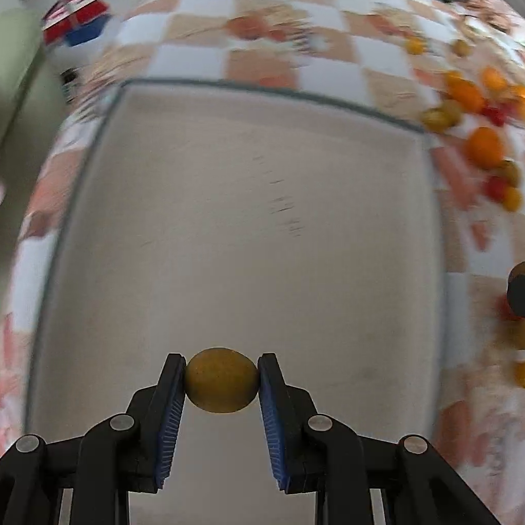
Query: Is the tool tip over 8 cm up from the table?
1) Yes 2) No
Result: 2) No
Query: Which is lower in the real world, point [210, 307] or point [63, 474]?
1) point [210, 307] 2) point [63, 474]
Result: 1) point [210, 307]
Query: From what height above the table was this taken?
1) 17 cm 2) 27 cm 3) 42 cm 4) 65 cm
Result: 1) 17 cm
